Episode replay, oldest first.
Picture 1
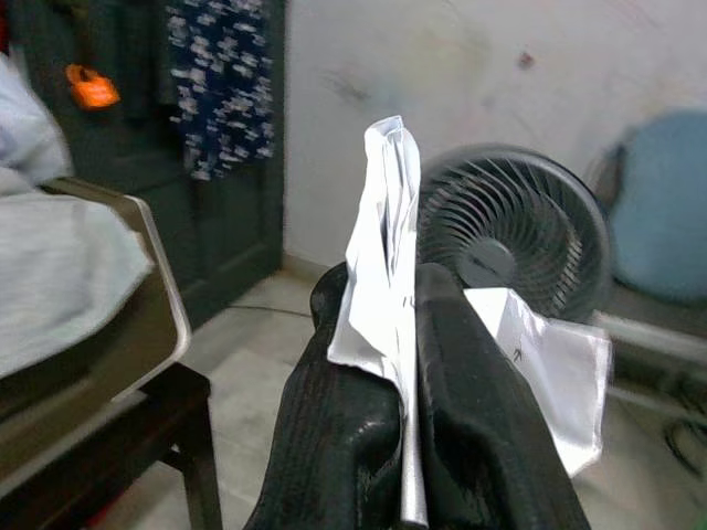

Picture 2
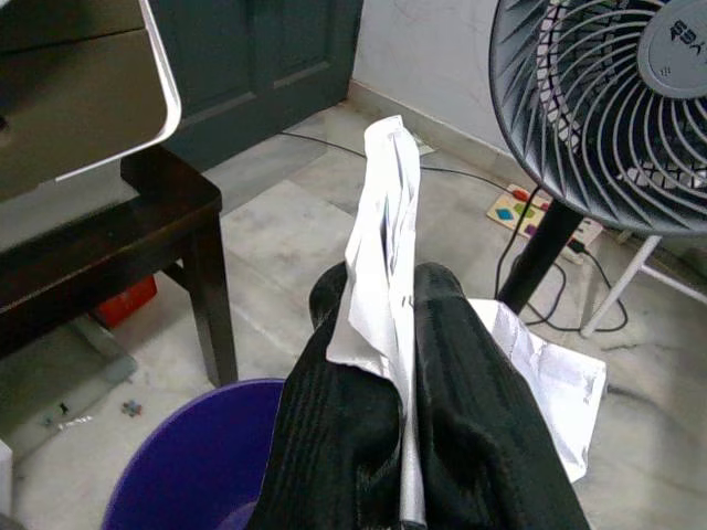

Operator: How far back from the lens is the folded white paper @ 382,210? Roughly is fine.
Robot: approximately 8 cm
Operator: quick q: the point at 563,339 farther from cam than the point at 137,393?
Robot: yes
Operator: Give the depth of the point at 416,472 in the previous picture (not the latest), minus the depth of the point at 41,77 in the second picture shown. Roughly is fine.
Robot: -23 cm
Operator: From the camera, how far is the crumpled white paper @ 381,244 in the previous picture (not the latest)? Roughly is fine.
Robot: approximately 7 cm
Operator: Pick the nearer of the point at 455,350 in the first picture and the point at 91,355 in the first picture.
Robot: the point at 455,350 in the first picture
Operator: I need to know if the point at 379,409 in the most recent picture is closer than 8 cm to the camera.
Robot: yes
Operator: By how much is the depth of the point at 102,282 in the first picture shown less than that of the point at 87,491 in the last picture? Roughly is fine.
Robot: 25 cm
